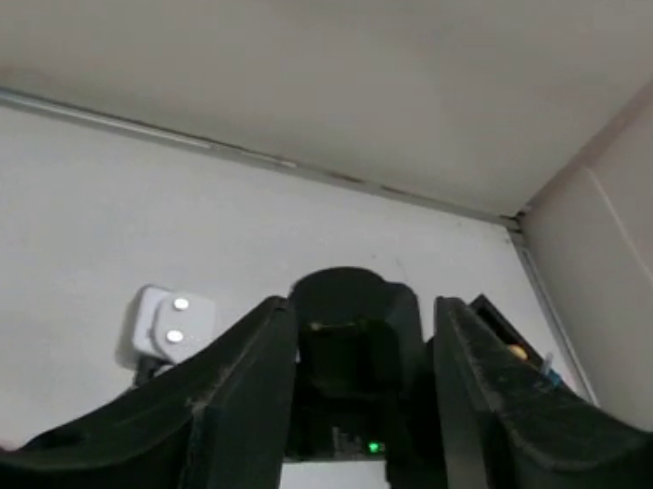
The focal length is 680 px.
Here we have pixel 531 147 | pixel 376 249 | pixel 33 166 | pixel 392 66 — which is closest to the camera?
pixel 33 166

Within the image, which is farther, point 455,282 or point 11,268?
point 455,282

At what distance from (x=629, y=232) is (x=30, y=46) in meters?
0.83

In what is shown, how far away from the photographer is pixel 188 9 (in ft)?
2.38

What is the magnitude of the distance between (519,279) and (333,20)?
0.50 meters

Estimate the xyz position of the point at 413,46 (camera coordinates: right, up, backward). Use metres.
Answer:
(0.107, 0.243, -0.825)

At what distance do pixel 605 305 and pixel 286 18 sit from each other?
25.00 inches

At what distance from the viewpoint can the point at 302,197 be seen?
0.90 metres

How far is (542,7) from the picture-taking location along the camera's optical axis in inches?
32.09

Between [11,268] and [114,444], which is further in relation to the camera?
[11,268]

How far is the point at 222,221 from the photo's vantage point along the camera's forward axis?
2.615 feet

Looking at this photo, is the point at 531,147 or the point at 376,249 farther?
the point at 531,147

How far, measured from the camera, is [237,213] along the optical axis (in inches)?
32.22

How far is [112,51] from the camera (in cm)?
74.9

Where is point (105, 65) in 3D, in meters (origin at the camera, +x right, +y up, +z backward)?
(-0.239, 0.196, -0.762)

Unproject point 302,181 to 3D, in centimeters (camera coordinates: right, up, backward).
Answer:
(-3.1, 8.3, -91.3)

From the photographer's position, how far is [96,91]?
2.572ft

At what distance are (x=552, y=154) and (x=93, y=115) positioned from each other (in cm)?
67.5

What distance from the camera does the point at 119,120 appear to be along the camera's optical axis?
0.81 metres

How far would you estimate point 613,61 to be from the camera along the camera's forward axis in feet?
3.00

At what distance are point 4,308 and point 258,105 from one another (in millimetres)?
385

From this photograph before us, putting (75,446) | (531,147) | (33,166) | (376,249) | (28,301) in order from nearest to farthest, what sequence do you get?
(75,446) → (28,301) → (33,166) → (376,249) → (531,147)

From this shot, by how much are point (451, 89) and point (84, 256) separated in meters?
0.51
